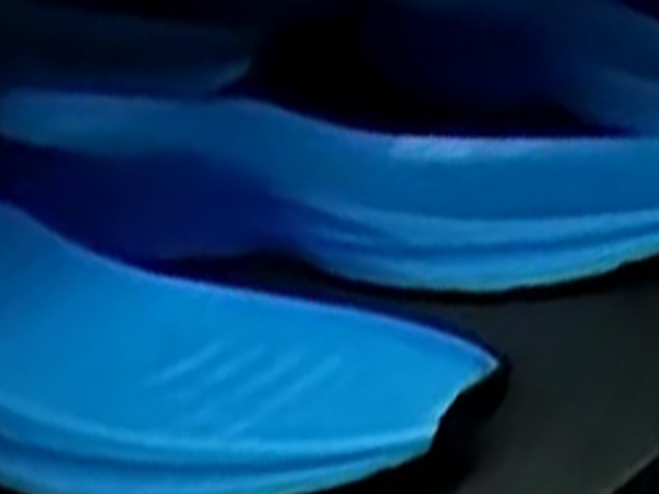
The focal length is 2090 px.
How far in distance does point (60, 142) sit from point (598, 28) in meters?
0.23

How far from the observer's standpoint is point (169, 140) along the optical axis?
0.70m

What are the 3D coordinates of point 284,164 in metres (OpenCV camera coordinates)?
(-0.015, -0.027, 0.685)

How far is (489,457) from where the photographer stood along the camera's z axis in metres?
0.54

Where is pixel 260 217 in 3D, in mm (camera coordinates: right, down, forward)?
(-22, -9, 678)

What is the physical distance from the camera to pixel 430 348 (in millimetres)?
557

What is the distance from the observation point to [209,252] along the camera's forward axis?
70.8 centimetres

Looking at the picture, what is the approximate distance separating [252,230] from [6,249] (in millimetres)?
89

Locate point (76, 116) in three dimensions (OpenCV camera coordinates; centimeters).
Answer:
(-8.6, -4.4, 72.4)

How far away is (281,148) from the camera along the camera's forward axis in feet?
2.29

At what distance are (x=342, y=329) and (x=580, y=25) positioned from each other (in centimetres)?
29.2

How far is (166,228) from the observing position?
0.71 meters

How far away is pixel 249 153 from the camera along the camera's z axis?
68.6 centimetres

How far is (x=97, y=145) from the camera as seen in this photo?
70.7cm

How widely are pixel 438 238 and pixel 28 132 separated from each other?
15.6cm

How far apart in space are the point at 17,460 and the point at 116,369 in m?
0.05

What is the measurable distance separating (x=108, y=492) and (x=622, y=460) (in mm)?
134

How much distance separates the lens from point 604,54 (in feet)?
2.69
